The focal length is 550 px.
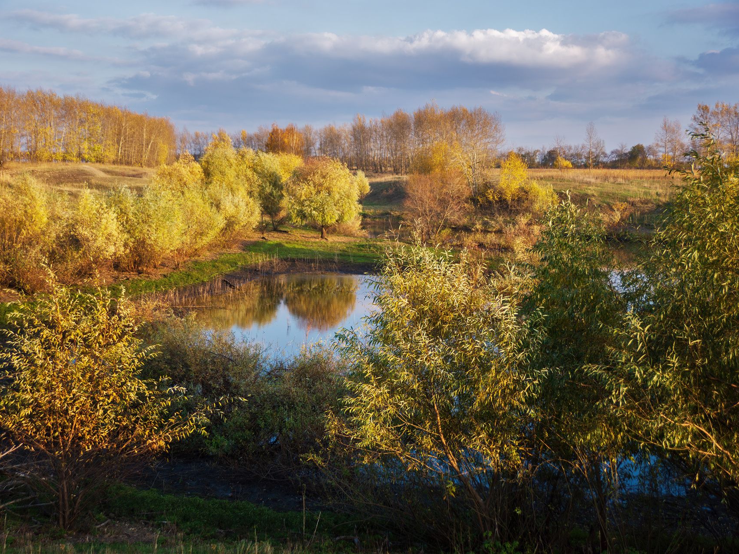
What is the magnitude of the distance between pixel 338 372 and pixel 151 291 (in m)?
17.6

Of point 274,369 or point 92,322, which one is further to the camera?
point 274,369

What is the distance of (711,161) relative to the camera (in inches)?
308

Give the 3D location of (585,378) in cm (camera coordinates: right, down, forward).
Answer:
(329, 155, 837)

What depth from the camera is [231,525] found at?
9.79 meters

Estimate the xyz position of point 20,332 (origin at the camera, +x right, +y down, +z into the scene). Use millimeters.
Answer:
(-12363, 1972, 19277)

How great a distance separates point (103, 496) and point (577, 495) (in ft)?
27.6

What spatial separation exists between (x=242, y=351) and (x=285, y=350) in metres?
4.18

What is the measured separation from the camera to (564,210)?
30.1 ft

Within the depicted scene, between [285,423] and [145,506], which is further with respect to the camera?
[285,423]

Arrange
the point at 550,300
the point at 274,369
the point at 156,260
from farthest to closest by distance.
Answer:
the point at 156,260 → the point at 274,369 → the point at 550,300

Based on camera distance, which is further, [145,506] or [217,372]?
[217,372]

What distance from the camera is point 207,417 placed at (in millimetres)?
13027

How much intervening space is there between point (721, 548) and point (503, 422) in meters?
3.83

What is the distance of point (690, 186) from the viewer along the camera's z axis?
310 inches

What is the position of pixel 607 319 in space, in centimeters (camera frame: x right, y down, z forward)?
(370, 66, 854)

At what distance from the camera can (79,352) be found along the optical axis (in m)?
9.20

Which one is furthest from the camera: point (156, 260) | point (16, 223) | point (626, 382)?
point (156, 260)

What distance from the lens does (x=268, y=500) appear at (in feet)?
36.9

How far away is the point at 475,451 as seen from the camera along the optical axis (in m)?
8.73

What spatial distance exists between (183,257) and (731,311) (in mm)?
32121

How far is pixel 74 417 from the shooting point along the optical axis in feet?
29.3

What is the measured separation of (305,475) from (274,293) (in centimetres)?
2090
